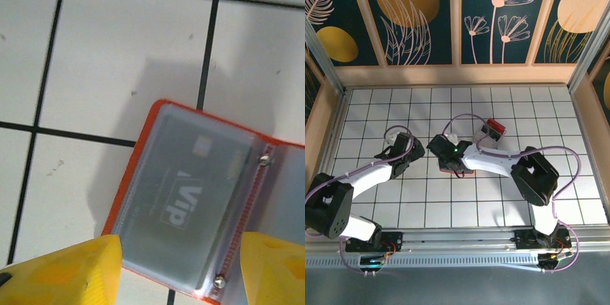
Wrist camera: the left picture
Which way, and how far, should the hand shift sideways to be centered on the card holder near (302, 191)? (Unit: mm)
Answer:
66 millimetres right.
How far to go forward till I'm level with the card holder near (302, 191)? (Unit: mm)
Answer:
Close to 43 millimetres.
